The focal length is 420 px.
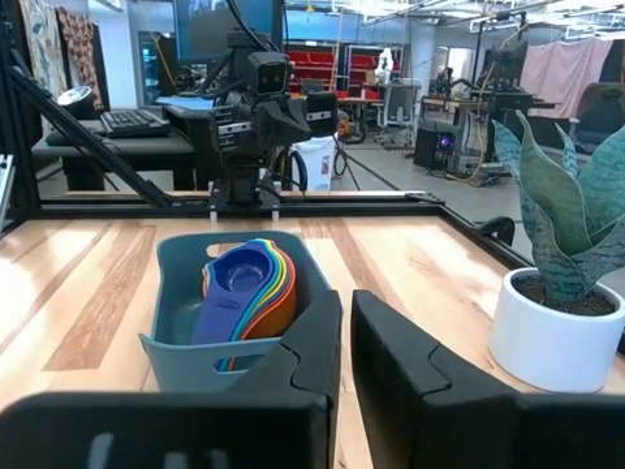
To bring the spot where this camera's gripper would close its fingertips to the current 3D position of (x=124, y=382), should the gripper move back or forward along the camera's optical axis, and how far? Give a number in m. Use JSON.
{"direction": "forward", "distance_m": 0.239}

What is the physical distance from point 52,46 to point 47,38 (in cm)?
7.8

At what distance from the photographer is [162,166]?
3.487 ft

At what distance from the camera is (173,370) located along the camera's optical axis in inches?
10.11

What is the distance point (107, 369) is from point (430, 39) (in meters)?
5.611

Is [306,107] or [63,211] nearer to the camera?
[306,107]

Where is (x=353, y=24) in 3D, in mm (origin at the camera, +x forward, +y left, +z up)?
(5019, -483, 2491)

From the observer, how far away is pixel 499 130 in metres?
0.409

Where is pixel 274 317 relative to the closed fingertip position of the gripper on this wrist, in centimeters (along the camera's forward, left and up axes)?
(25.4, 4.2, -5.2)

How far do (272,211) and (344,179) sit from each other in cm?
339.5

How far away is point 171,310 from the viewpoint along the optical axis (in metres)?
0.417

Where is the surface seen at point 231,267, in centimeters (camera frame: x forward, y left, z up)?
(39.8, 7.7, -3.1)

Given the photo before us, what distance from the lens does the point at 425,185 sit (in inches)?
170.03

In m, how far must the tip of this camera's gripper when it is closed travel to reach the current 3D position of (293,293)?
0.277

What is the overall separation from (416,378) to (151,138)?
1.158 metres

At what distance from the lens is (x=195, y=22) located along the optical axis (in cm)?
132.1

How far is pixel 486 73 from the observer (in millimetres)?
4815

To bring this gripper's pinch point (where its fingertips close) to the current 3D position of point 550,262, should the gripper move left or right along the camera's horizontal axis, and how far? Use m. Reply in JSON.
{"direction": "right", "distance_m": 0.195}

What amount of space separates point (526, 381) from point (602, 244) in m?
0.135

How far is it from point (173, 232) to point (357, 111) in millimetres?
5002

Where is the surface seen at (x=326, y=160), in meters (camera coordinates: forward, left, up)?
(3.488, -0.111, 0.603)

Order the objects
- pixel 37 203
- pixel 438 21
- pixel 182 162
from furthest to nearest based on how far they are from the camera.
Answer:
1. pixel 438 21
2. pixel 182 162
3. pixel 37 203

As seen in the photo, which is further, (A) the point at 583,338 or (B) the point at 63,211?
(B) the point at 63,211

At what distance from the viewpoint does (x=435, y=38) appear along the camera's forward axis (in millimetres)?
5129

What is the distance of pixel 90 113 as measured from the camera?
5.091 feet

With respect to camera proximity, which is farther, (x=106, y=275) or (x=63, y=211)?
(x=63, y=211)

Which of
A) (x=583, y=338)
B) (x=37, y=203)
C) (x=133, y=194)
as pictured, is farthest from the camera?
(x=133, y=194)
